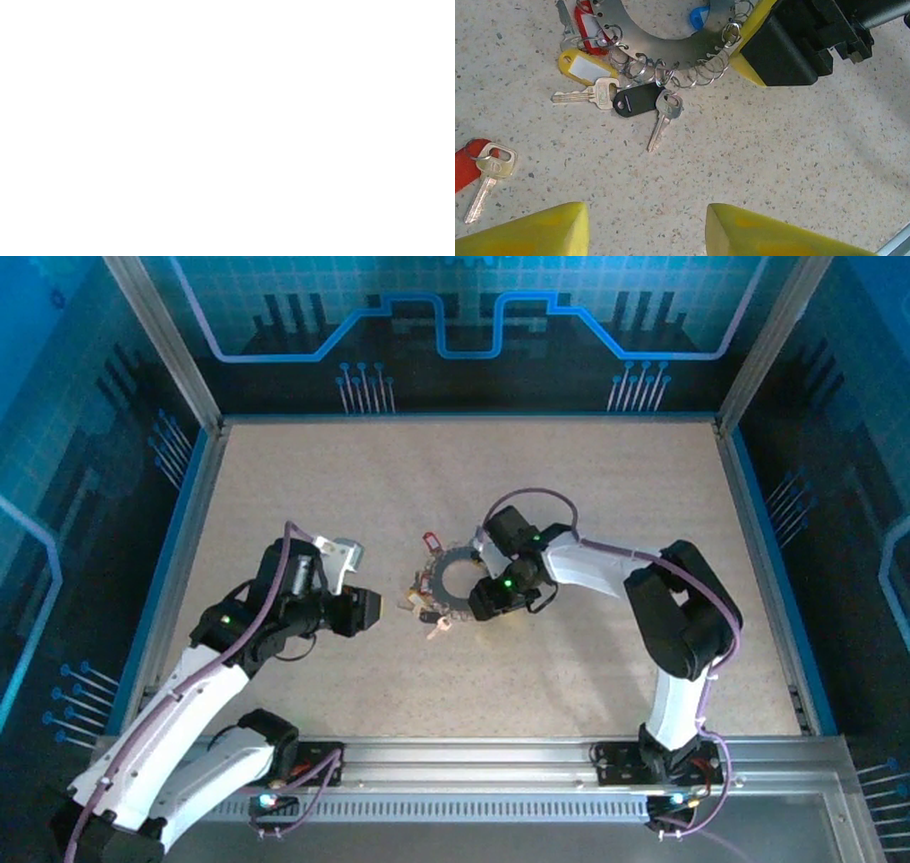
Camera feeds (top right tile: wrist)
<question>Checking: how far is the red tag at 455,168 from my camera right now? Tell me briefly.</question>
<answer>Roughly 22.7 centimeters from the viewpoint.</answer>
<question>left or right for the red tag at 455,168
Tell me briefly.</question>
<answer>Left.</answer>
